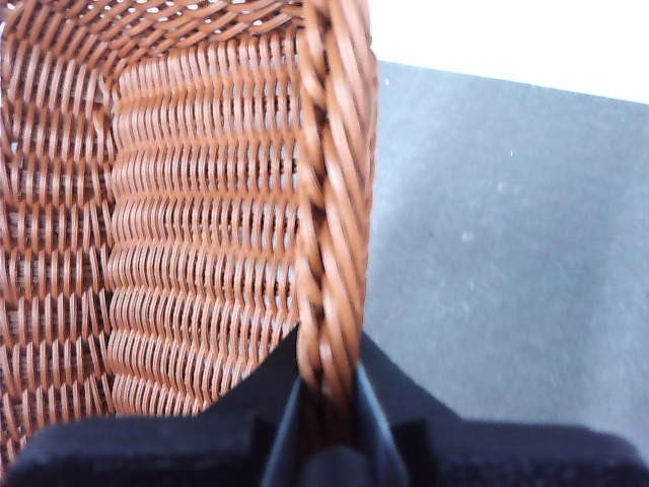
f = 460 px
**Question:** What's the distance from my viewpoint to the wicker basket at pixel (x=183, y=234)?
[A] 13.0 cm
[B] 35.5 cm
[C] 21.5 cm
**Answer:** [C] 21.5 cm

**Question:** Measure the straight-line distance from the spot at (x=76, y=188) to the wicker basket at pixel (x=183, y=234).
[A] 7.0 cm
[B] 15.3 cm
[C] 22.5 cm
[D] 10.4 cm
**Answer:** [A] 7.0 cm

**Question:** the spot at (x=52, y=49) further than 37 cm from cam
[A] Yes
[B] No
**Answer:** [B] No

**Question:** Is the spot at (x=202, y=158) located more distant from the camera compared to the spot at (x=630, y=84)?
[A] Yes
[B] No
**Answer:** [B] No

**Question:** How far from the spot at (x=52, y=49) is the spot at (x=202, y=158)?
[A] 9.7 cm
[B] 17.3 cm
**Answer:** [A] 9.7 cm

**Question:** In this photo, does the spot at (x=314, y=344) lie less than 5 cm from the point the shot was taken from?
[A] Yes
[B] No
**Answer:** [B] No

